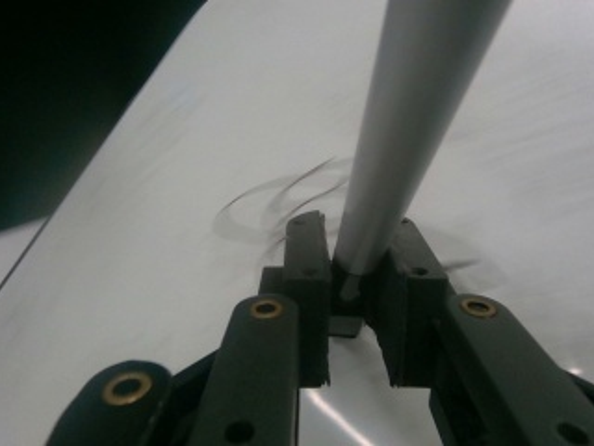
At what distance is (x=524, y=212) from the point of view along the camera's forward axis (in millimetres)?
105

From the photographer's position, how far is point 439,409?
72 millimetres

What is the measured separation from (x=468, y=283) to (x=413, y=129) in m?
0.068

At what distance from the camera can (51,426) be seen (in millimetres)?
174

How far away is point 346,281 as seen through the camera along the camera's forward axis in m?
0.091

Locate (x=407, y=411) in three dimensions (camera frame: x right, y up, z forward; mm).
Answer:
(28, -47, 99)

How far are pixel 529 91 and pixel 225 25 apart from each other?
0.586ft

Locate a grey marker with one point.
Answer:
(411, 121)

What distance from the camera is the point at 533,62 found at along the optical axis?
122 mm

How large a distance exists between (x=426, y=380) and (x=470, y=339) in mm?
19

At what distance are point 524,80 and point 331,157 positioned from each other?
0.067m

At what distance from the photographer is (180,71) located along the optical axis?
24.1cm

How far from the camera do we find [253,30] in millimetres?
217

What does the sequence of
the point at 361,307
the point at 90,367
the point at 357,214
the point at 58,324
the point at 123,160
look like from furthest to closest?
the point at 123,160
the point at 58,324
the point at 90,367
the point at 361,307
the point at 357,214

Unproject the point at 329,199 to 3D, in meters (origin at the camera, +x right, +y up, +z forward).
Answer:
(0.012, 0.008, 0.143)

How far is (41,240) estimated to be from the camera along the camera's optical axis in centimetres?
24.9

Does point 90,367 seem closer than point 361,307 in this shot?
No

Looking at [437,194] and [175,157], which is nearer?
[437,194]
